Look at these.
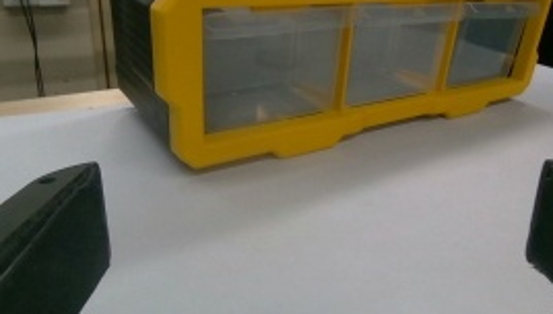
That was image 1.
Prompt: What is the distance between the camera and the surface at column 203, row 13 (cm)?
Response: 25.6 centimeters.

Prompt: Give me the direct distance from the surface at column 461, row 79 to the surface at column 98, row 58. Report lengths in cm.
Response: 118.3 centimeters.

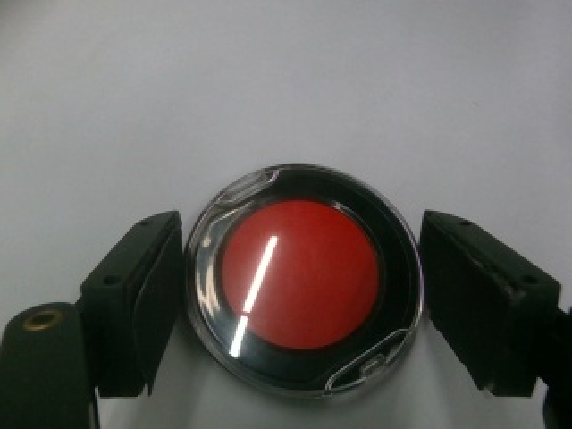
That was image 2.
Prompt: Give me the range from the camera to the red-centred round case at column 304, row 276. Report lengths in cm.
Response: 8.4 centimeters.

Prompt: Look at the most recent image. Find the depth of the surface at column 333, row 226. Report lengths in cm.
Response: 9.0 centimeters.

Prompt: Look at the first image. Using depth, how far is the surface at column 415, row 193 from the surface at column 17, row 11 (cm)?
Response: 126.0 centimeters.

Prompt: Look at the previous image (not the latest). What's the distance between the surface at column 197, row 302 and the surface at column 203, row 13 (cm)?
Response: 15.8 centimeters.

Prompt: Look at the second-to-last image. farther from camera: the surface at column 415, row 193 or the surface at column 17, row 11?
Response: The surface at column 17, row 11.

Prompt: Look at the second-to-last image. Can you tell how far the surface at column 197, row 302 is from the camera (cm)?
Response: 20.2 centimeters.

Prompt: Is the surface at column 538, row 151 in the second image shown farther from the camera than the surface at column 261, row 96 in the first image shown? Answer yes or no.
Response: No.

